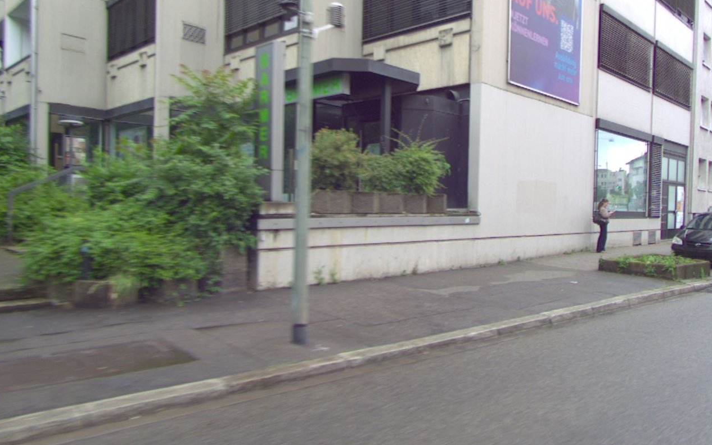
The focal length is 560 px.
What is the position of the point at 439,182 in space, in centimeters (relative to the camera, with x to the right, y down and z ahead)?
(192, -89, 1277)

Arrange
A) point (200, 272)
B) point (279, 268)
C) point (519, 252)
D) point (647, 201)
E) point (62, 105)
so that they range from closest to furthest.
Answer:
point (200, 272), point (279, 268), point (519, 252), point (62, 105), point (647, 201)

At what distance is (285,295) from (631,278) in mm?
7325

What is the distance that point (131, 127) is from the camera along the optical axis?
17.3 metres

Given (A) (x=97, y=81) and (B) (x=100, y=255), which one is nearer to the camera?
(B) (x=100, y=255)

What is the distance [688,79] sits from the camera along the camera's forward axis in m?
23.8

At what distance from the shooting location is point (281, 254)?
8968 mm

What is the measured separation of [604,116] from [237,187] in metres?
13.4

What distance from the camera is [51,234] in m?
7.42

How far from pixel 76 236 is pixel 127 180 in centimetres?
161

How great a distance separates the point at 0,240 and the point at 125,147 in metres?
4.32

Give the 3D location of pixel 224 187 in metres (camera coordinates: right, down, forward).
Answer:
(-1.86, -0.48, 7.92)

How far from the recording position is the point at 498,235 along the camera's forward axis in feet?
44.0

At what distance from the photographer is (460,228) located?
40.3 feet

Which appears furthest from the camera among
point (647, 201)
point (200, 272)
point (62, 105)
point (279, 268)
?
point (647, 201)

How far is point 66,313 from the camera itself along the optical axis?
6.72m

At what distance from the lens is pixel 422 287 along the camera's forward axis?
369 inches

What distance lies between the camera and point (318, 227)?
373 inches

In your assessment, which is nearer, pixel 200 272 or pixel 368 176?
pixel 200 272

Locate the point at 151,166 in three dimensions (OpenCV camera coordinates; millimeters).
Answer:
(-3075, -805, 8413)

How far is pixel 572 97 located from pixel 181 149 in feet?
37.1

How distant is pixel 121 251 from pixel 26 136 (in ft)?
40.4

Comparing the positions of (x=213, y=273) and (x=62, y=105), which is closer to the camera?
(x=213, y=273)
